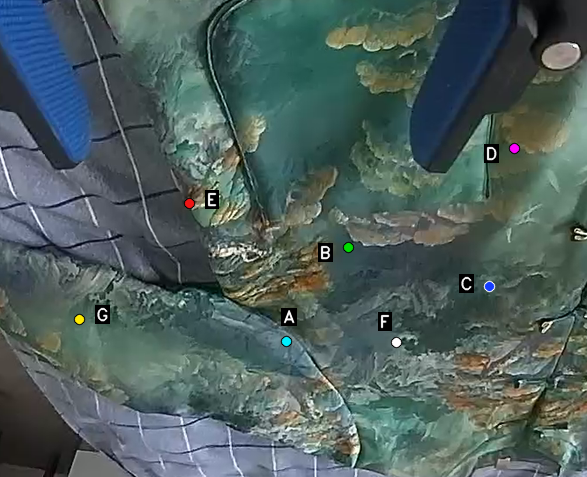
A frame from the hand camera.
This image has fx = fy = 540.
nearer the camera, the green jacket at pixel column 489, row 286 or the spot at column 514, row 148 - The spot at column 514, row 148.
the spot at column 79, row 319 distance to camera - 16 in.
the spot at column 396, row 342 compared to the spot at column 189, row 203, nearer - The spot at column 189, row 203.
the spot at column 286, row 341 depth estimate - 17 in.
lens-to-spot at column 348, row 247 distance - 13 in.
